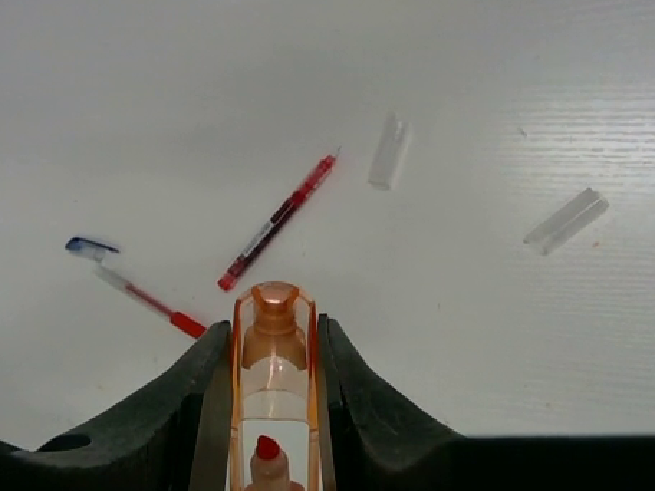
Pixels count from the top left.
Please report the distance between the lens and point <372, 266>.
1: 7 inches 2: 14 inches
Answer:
2
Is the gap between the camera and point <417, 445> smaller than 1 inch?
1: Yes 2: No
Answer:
2
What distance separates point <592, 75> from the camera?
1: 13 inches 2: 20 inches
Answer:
1
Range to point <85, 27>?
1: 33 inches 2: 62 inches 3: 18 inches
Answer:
3
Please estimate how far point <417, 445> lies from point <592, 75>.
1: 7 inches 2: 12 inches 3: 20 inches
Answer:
2
